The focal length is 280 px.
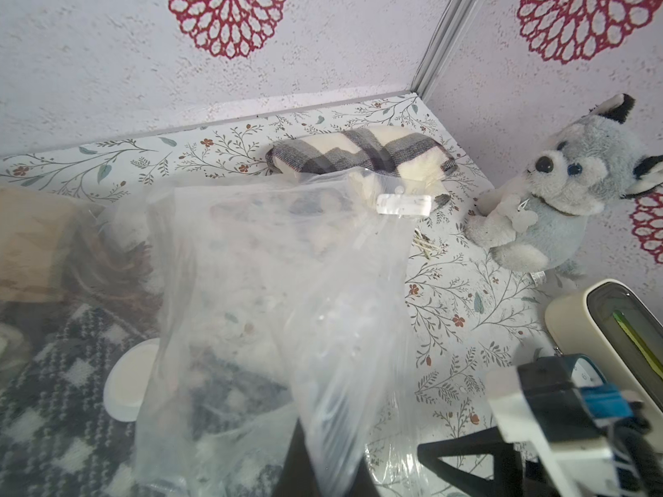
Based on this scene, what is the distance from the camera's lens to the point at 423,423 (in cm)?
31.9

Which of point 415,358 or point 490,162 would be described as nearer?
point 415,358

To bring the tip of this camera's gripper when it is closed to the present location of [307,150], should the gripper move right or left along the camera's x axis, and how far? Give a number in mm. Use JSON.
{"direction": "left", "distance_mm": 34}

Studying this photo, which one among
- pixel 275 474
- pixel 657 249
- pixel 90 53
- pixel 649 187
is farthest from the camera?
pixel 657 249

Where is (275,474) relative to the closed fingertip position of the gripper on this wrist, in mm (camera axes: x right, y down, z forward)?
(-49, 134, 147)

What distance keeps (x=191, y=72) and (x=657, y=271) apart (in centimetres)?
81.0

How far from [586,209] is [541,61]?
301 millimetres

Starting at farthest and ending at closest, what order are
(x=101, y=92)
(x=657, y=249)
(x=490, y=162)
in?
1. (x=490, y=162)
2. (x=657, y=249)
3. (x=101, y=92)

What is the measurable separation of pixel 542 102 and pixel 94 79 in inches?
28.44

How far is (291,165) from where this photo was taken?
375 millimetres

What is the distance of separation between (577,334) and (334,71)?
1.897 ft

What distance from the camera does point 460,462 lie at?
0.31m

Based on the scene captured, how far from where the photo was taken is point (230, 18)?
40.0cm

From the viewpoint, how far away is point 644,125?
417mm

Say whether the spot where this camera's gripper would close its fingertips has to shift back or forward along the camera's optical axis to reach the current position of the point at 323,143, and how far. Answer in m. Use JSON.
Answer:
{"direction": "forward", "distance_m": 0.305}

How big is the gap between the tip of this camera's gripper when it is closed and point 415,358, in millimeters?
287

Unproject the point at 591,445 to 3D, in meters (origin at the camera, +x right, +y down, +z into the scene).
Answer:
(0.136, 0.097, 0.146)

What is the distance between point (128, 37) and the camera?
359mm

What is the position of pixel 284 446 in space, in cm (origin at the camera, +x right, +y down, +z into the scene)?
(-4.1, 16.2, 24.3)

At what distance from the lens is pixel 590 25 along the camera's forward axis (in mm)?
430

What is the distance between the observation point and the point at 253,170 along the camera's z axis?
437 mm

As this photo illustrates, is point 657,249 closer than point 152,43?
No

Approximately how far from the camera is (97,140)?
42.4 cm

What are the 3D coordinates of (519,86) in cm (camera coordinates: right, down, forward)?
(36.1, -29.2, 52.9)

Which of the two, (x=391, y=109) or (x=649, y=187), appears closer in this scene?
(x=649, y=187)

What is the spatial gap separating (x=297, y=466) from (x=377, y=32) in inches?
25.38

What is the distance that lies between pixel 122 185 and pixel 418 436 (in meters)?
0.47
